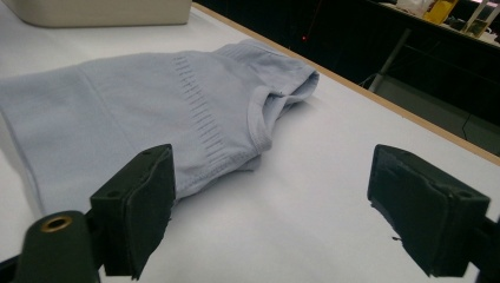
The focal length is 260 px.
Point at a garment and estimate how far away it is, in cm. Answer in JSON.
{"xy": [92, 111], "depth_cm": 18.3}
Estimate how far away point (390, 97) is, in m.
1.592
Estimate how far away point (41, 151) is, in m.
0.161
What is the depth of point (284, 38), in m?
1.725
